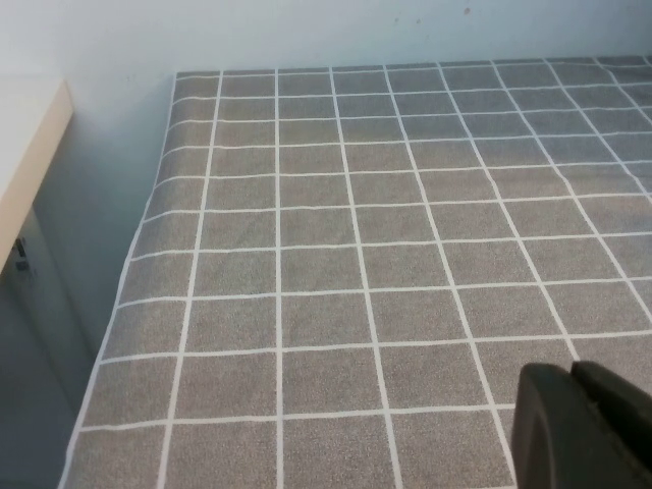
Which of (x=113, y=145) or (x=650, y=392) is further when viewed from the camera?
(x=113, y=145)

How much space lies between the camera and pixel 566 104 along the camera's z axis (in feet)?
1.692

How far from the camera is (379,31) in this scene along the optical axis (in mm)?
559

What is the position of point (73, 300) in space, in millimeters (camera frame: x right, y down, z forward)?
(-297, 57, 741)

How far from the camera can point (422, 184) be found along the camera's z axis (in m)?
0.428

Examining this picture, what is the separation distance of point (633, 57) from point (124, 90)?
480 millimetres

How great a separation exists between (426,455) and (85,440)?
5.92 inches

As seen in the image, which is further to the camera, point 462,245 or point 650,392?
point 462,245

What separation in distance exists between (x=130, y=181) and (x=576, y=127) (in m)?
0.429

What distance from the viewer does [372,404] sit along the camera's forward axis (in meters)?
0.289

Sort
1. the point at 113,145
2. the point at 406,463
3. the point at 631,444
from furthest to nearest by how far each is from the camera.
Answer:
the point at 113,145, the point at 406,463, the point at 631,444

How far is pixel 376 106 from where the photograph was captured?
51.6 centimetres

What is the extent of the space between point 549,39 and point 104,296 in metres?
0.563

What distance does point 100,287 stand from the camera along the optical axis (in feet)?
2.415

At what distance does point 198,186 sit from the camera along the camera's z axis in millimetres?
426

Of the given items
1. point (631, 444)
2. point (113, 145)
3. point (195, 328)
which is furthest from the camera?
point (113, 145)

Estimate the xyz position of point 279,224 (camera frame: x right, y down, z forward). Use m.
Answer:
(-0.027, -0.018, 0.394)

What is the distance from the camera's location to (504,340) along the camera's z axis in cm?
31.9

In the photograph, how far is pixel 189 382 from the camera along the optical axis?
0.980 feet

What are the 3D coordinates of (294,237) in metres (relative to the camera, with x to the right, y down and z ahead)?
(-0.017, -0.009, 0.383)

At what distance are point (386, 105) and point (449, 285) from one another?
0.220 m

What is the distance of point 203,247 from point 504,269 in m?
0.181

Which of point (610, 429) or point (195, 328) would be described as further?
point (195, 328)
